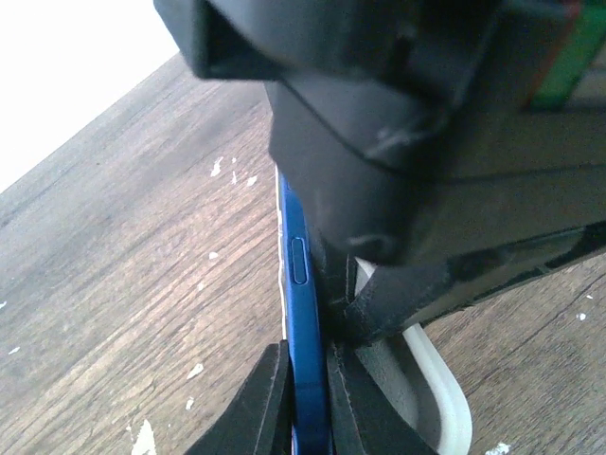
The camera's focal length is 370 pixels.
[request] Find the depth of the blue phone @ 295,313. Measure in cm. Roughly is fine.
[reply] 9 cm
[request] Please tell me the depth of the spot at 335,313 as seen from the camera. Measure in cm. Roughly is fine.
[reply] 10 cm
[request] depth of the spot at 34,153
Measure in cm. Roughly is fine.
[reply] 48 cm
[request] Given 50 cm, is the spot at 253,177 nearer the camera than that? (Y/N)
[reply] Y
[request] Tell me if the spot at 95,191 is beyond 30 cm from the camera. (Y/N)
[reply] Y
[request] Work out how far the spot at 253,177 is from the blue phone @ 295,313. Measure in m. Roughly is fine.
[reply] 0.20 m
